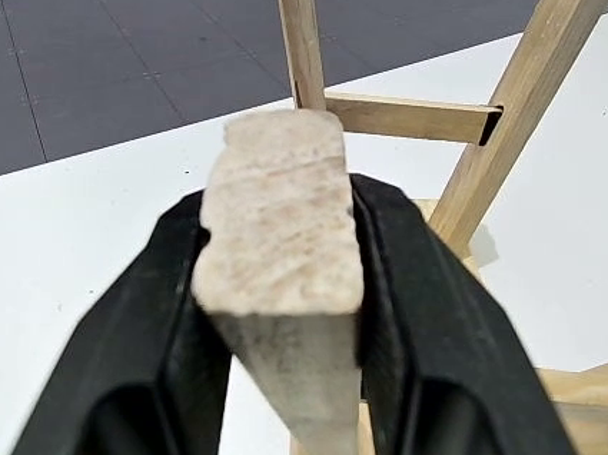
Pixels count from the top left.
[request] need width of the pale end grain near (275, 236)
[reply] It measures about 2.4 centimeters.
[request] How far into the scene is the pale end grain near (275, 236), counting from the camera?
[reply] Roughly 6.5 centimeters.
